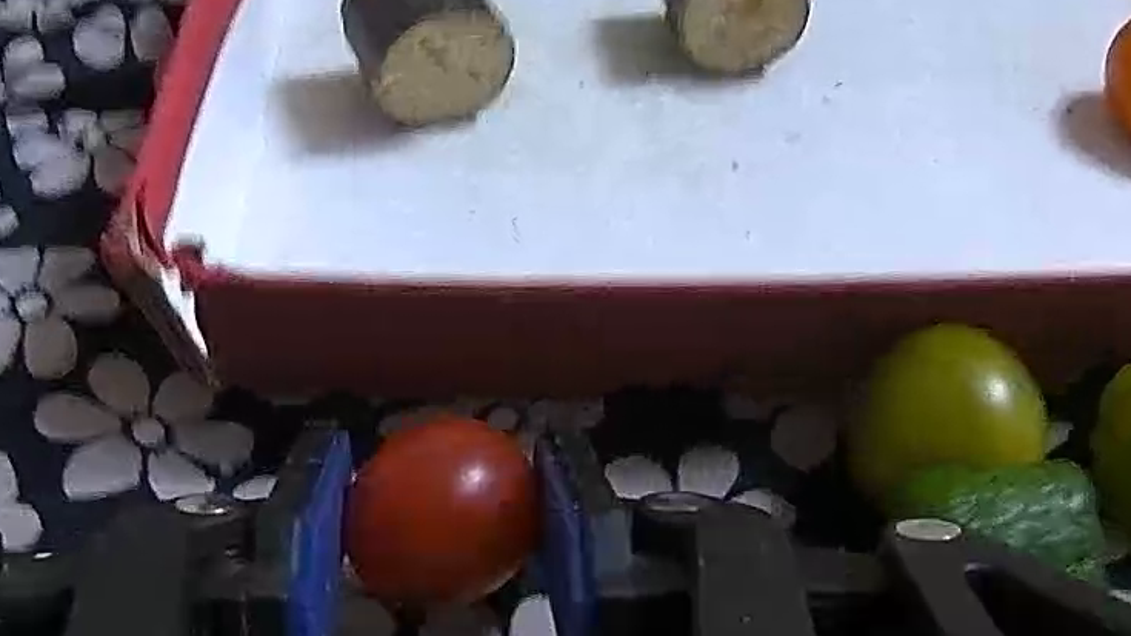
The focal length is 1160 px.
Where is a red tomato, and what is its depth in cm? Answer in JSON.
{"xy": [443, 512], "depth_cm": 12.8}
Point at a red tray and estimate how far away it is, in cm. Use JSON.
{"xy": [760, 324], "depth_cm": 18.2}
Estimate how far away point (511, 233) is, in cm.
24.0
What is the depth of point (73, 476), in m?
0.183
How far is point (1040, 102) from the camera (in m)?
0.287
